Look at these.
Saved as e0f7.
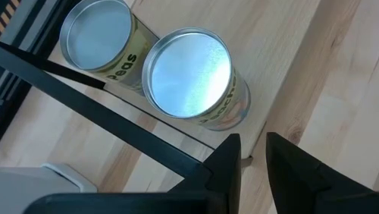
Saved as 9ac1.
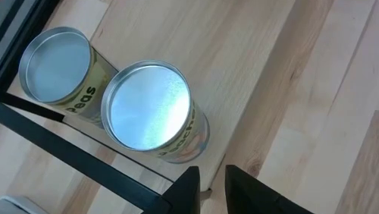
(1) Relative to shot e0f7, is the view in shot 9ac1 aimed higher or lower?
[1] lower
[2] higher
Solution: [2] higher
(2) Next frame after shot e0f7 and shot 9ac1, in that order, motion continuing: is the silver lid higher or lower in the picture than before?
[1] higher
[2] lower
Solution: [2] lower
